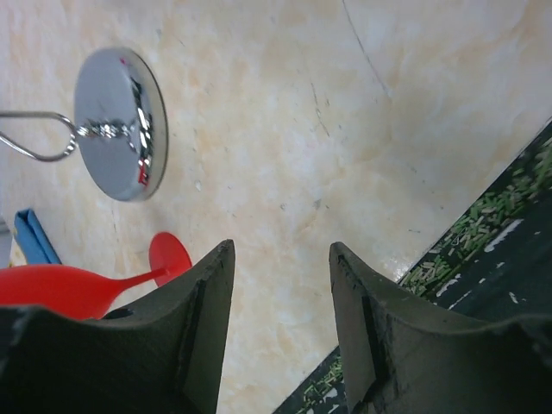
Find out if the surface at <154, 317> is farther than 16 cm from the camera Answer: no
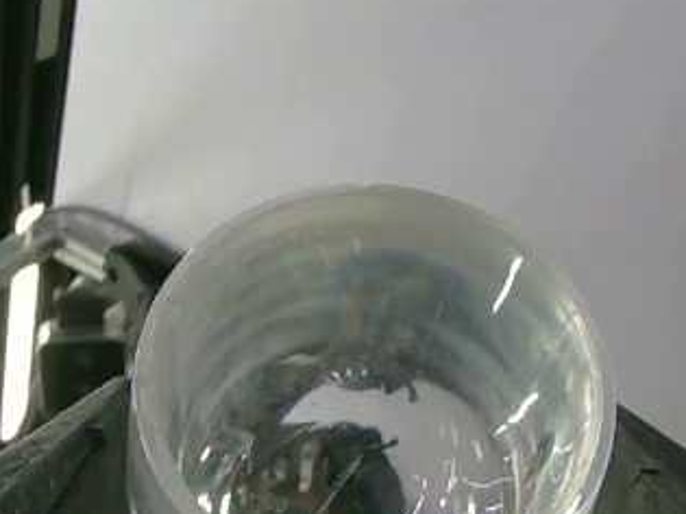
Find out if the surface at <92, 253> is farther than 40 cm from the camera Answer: yes
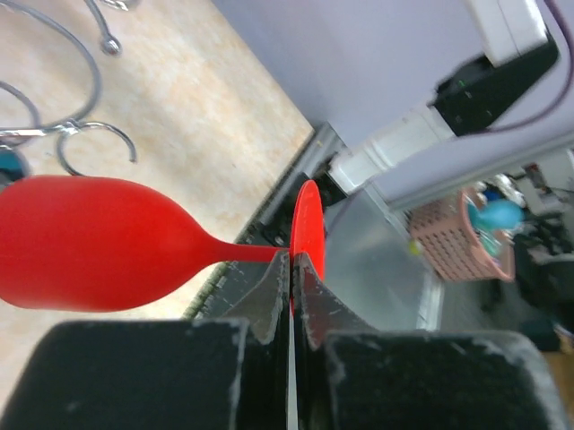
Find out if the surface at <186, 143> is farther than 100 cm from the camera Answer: no
